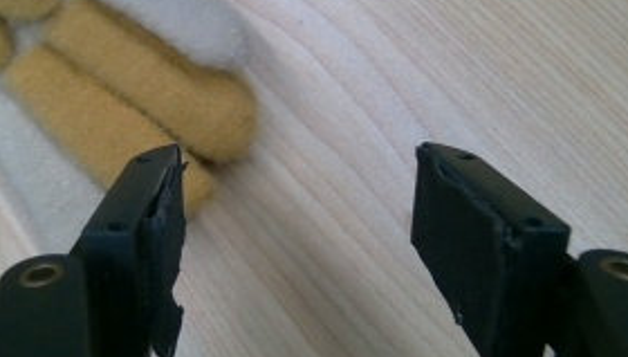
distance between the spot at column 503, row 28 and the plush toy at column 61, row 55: 15.0 centimeters.
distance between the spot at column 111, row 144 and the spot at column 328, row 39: 8.2 centimeters.
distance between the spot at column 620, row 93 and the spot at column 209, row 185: 14.2 centimeters.
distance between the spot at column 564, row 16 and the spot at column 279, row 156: 11.4 centimeters.
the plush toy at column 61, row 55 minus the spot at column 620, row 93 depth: -3.6 centimeters.
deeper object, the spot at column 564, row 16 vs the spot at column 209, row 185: The spot at column 564, row 16.
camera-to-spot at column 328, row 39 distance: 17.0 centimeters.
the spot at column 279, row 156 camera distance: 16.0 centimeters.
